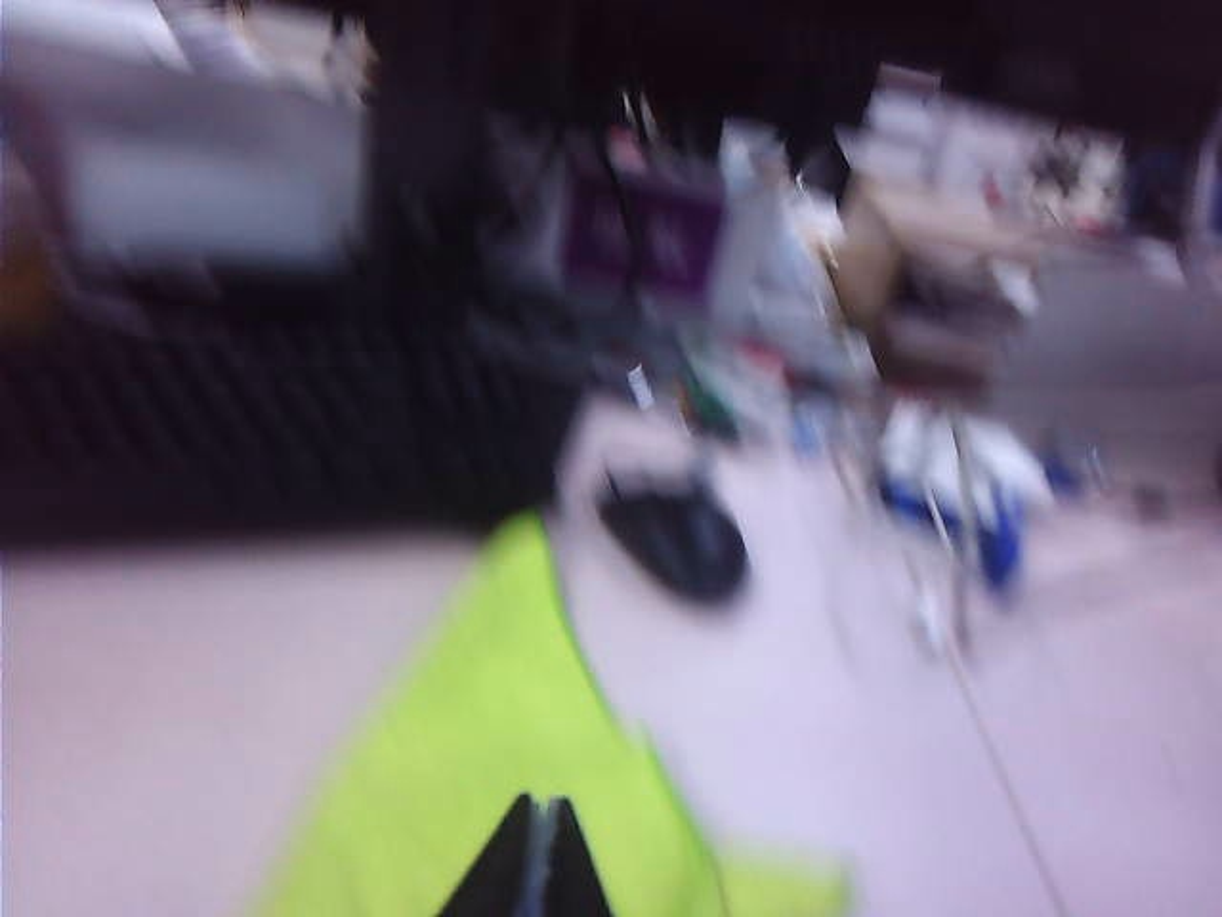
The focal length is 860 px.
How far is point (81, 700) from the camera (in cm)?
34.0
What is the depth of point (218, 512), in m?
0.410
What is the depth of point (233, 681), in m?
0.362
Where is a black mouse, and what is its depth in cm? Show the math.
Pixel: (680, 535)
Edges: (640, 487), (731, 593)
Size in the image = √((731 - 640)² + (593 - 487)²) = 140 px
Physical size ≈ 8.1 cm
Distance from the camera = focal length × physical size / size in the image = 860 × 8.1 / 140 = 49.8 cm
